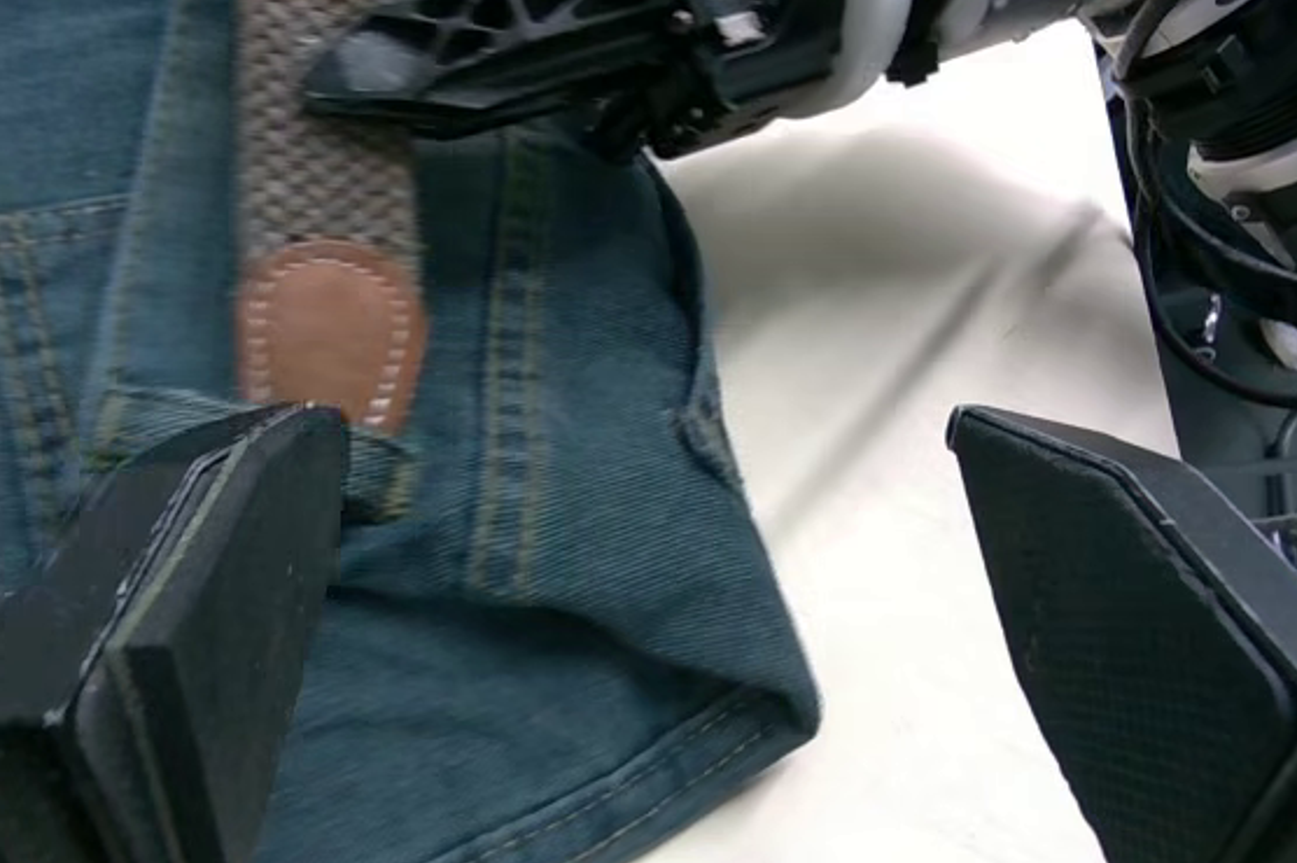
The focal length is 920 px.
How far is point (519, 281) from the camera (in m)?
0.209
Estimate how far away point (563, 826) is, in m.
0.176
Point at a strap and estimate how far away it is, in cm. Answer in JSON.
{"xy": [330, 236], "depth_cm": 16.7}
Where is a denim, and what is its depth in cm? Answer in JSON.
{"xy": [558, 665], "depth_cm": 18.6}
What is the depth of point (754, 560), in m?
0.202
